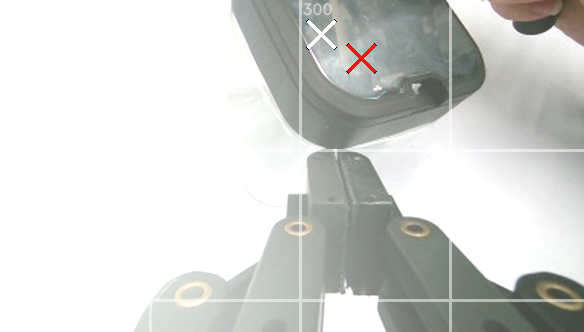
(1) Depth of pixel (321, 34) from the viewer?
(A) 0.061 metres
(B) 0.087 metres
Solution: B
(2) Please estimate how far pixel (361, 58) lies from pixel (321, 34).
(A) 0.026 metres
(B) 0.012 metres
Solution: B
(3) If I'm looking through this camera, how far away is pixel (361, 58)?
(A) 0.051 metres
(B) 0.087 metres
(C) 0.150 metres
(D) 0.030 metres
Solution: B
